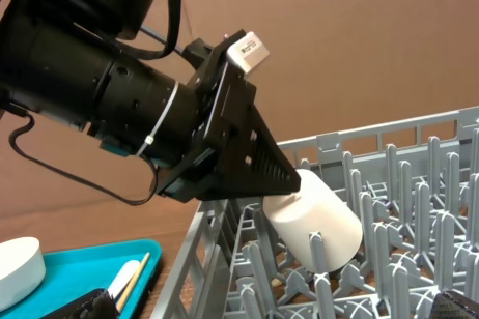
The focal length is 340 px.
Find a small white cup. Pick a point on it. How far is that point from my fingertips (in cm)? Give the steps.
Where the fingertips would meet: at (271, 308), depth ~ 9.5 cm
Small white cup: at (309, 211), depth ~ 28.6 cm
Forward = object depth - fingertip depth = 28.6 - 9.5 = 19.1 cm
Right of the fingertips ~ 3.2 cm
Down from the fingertips ~ -1.2 cm
Distance = sqrt(forward**2 + right**2 + down**2) = sqrt(19.1**2 + 3.2**2 + (-1.2)**2) = 19.4 cm
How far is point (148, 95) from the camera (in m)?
0.20
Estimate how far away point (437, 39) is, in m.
0.52
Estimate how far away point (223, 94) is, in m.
0.20
